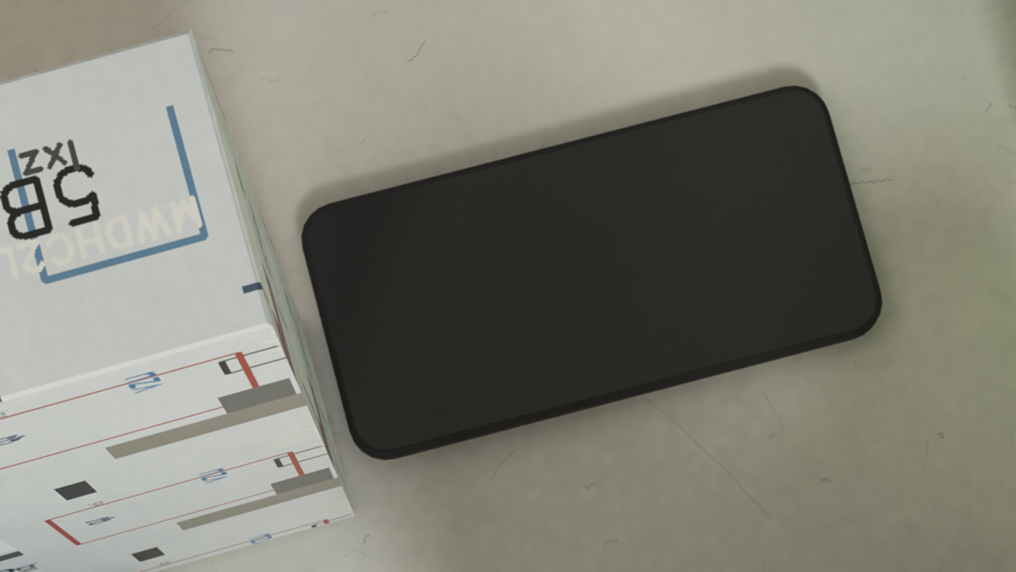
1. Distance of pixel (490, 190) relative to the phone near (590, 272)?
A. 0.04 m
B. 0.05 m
A.
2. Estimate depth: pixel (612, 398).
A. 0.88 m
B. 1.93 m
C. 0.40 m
A.
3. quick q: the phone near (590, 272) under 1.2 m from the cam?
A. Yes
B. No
A.
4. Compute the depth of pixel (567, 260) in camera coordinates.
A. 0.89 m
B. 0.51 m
A.
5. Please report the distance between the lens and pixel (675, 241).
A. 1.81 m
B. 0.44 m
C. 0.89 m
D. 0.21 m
C.
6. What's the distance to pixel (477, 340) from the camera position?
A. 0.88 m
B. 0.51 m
A.
